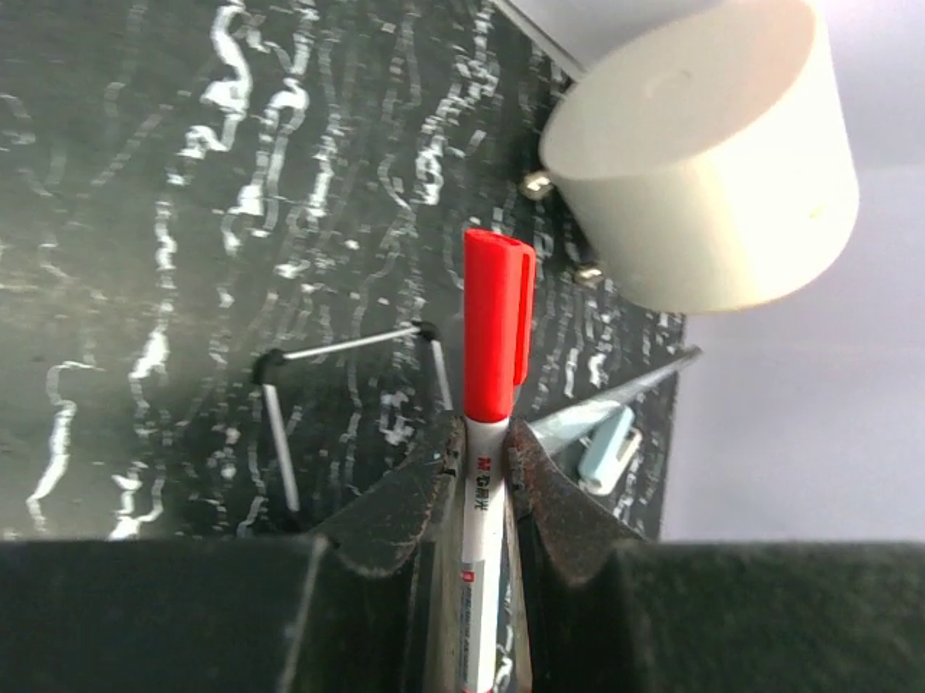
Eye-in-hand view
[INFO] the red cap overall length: 40 millimeters
